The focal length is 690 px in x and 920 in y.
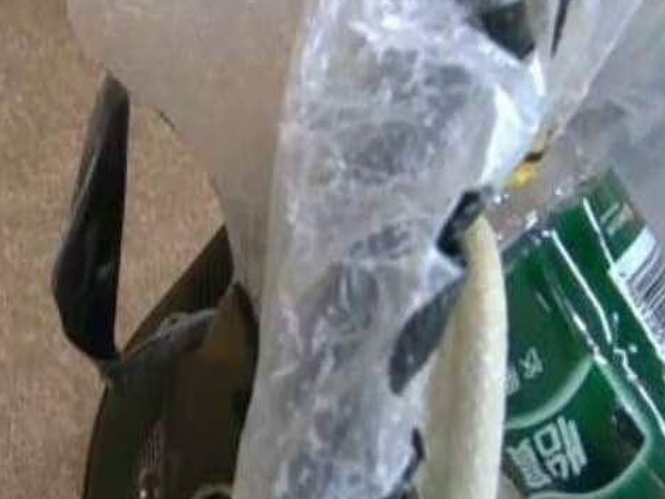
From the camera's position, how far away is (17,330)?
14.90 inches

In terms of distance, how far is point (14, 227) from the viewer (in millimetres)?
406

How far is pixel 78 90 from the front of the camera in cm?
47.5

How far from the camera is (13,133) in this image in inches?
17.10

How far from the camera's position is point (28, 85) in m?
0.46

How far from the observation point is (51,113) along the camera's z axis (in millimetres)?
455

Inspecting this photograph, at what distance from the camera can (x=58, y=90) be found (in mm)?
467

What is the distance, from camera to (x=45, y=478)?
1.151ft
